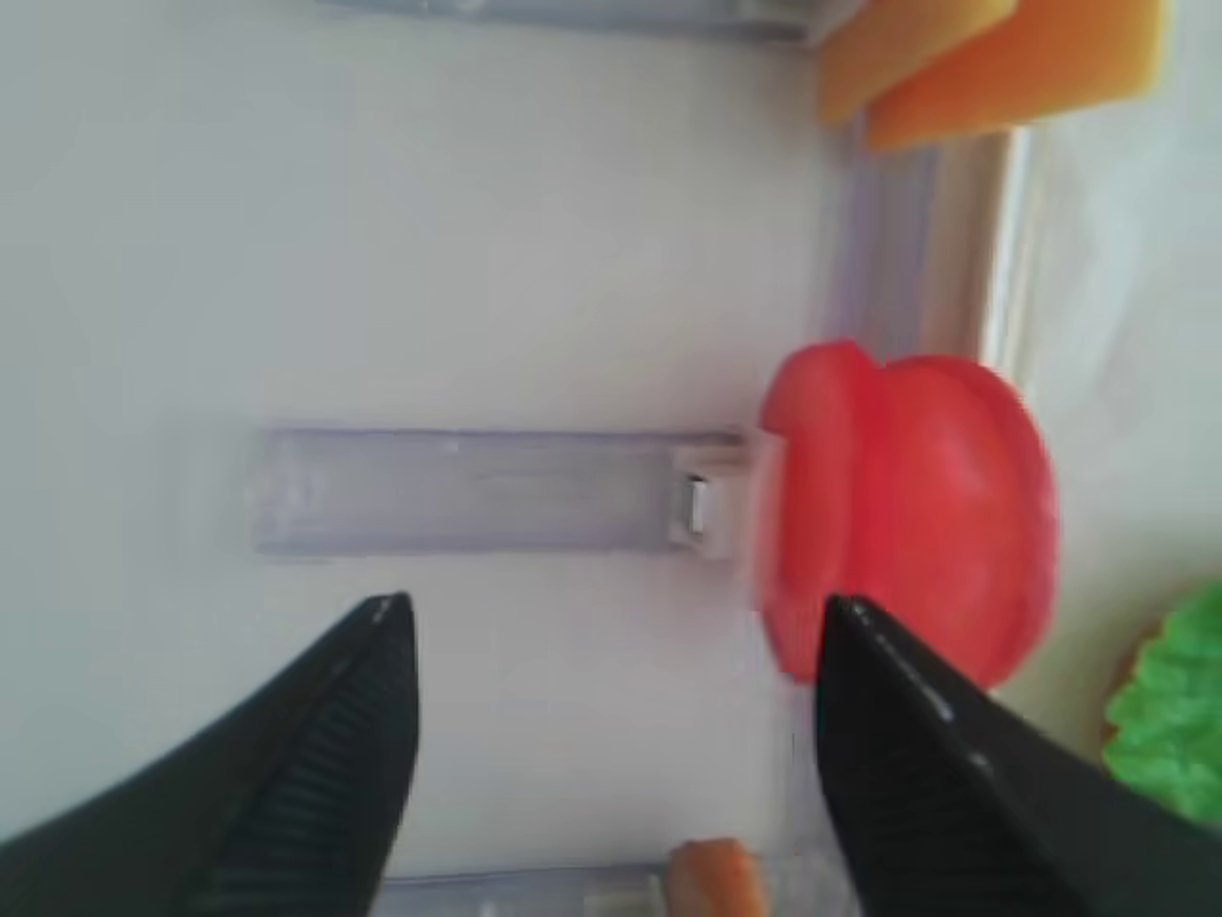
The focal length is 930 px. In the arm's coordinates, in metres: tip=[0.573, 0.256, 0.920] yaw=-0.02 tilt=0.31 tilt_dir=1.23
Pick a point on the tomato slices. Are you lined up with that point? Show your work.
Tomato slices: pixel (907, 518)
Where the gripper would land: (562, 477)
Offset right in the picture: about 0.072 m
Offset up in the picture: about -0.003 m
Picture right, in the arm's axes = (cos(yaw), sin(yaw)) = (cos(-0.02), sin(-0.02)) = (1.000, -0.020)
Picture up, in the arm's axes = (-sin(yaw), cos(yaw)) = (0.020, 1.000)
Move = offset right * picture right + offset up * picture up = 0.072 * (1.000, -0.020) + (-0.003) * (0.020, 1.000) = (0.072, -0.004) m
Goal = tip + move = (0.573, 0.256) + (0.072, -0.004) = (0.645, 0.252) m
Length of the move = sqrt(0.072^2 + (-0.004)^2) = 0.072 m
Lined up (within 0.02 m)? 0.072 >= 0.02, so no
